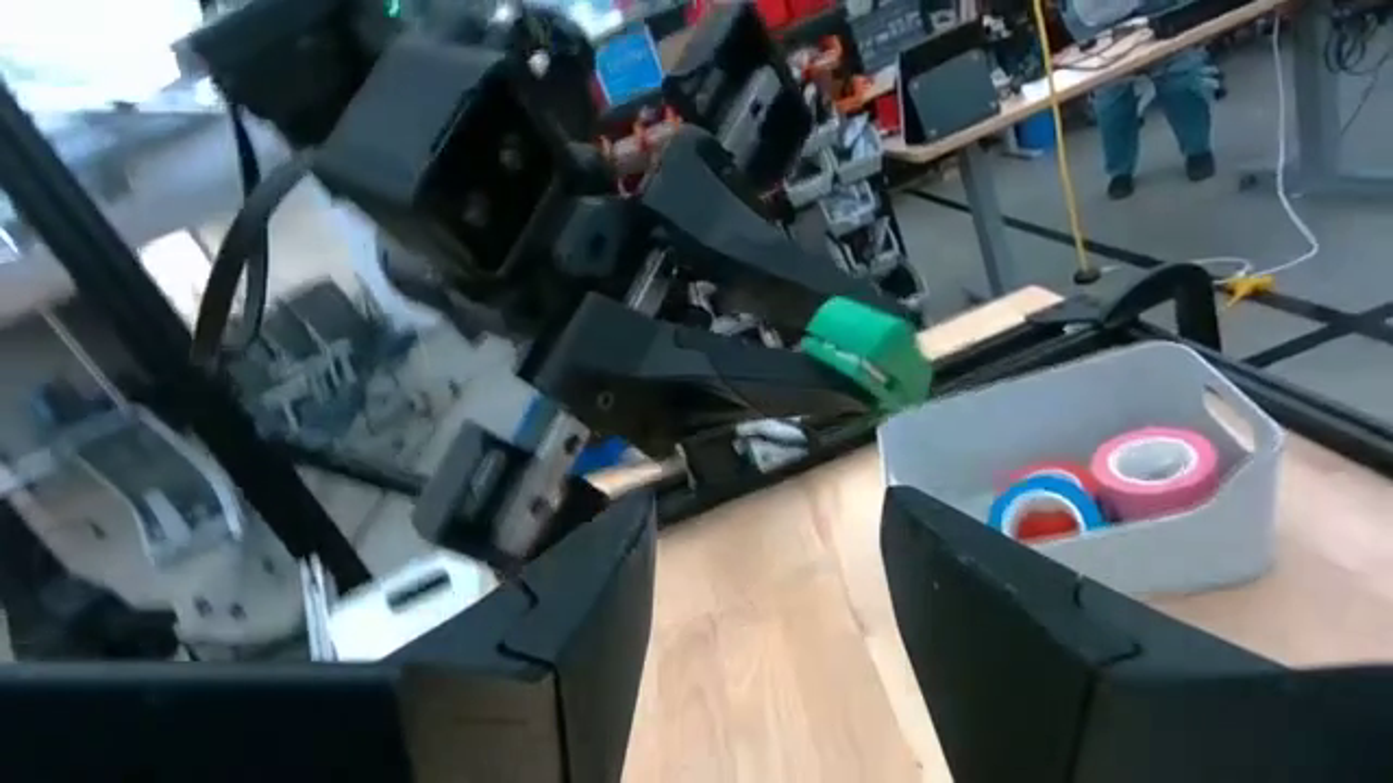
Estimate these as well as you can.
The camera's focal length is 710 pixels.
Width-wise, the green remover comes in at eighteen millimetres.
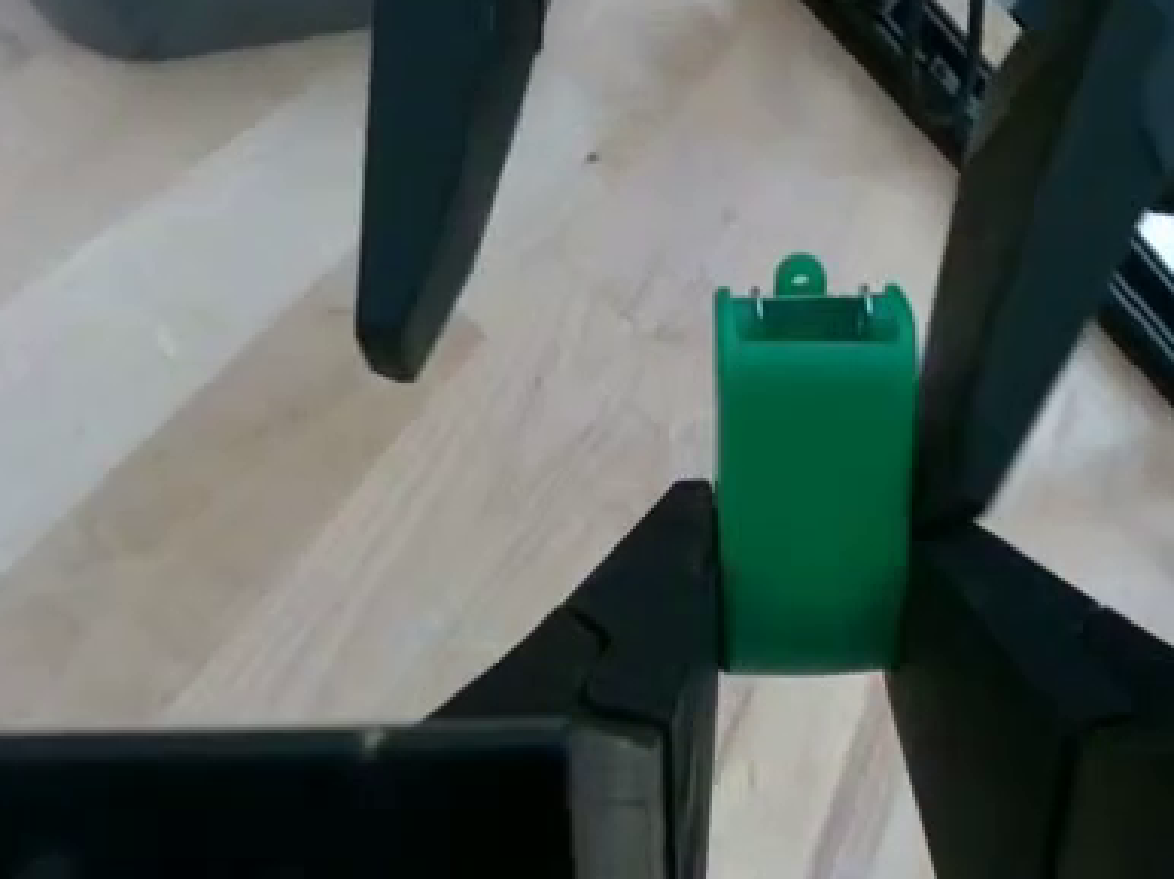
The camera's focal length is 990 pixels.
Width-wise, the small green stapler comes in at seventeen millimetres.
